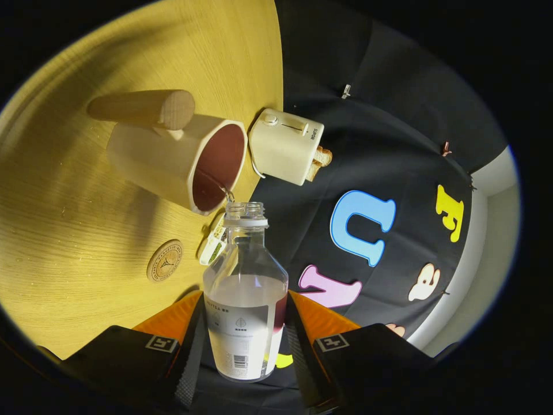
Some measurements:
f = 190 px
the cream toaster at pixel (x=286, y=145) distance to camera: 39.7 cm.
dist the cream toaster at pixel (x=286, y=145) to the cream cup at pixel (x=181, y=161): 34.1 cm.
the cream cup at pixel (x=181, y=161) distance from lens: 8.9 cm.
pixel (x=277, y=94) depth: 52.6 cm.
